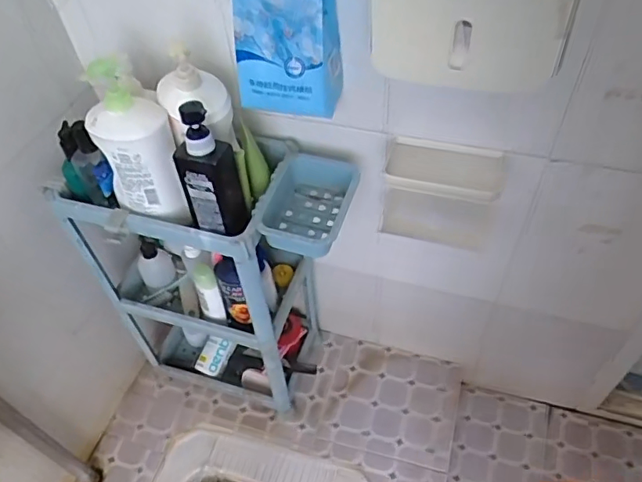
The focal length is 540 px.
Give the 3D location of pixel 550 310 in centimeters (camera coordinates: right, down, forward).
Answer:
(46.3, 14.0, 109.0)

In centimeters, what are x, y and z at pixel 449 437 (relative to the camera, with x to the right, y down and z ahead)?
(29.7, 45.7, 125.6)

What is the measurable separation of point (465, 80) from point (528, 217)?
376 millimetres

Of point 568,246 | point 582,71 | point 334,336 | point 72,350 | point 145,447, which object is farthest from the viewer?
point 334,336

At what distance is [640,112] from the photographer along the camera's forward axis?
2.372ft

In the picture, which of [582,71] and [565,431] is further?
[565,431]

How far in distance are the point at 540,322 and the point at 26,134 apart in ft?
3.441

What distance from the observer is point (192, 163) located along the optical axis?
0.735 metres

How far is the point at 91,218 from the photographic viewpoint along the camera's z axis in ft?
2.862

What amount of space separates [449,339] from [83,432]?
2.888 ft

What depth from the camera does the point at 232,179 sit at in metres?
0.791

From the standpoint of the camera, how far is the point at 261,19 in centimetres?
70.8

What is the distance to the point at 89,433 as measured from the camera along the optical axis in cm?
125.4

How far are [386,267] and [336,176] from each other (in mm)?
299

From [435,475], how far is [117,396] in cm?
76.3

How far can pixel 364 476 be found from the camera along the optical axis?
1201mm

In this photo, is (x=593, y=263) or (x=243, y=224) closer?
(x=243, y=224)

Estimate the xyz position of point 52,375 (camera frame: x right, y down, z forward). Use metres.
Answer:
(-0.543, 0.273, 1.096)

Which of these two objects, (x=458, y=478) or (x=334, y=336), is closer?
(x=458, y=478)

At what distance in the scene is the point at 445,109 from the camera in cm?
81.1

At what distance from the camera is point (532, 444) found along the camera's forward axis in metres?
1.319

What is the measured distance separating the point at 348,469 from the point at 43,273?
76.3cm

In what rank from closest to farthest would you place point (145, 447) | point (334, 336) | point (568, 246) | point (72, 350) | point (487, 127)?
point (487, 127) → point (568, 246) → point (72, 350) → point (145, 447) → point (334, 336)
